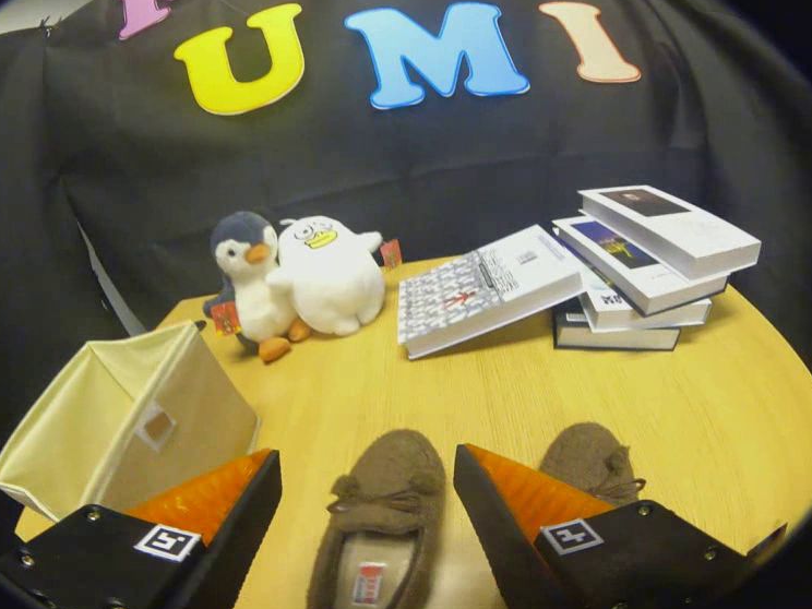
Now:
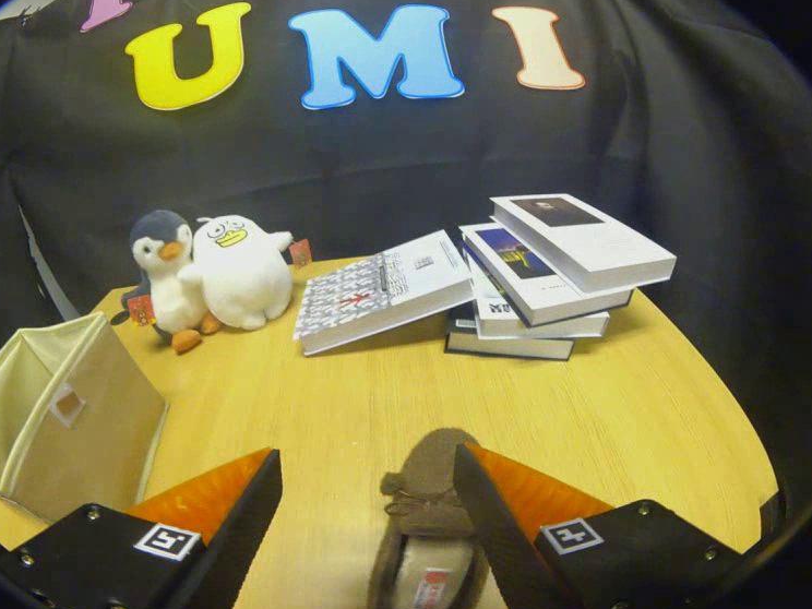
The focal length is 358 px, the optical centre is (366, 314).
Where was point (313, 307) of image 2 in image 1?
[414, 308]
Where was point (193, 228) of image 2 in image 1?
[278, 230]
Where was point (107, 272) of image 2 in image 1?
[175, 282]
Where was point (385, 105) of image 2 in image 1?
[455, 103]
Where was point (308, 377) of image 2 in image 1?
[415, 381]
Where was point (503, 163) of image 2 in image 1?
[578, 157]
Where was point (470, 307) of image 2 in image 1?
[581, 300]
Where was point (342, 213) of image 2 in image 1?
[422, 214]
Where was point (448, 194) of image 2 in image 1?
[526, 191]
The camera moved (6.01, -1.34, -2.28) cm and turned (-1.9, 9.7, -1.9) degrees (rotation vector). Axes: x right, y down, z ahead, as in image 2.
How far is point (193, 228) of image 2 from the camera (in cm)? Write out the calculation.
In image 1: (278, 230)
Lens distortion: too large to triangulate
Estimated depth ≈ 53.1 cm
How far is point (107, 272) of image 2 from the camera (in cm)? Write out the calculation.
In image 1: (175, 282)
Lens distortion: too large to triangulate
Estimated depth ≈ 81.3 cm
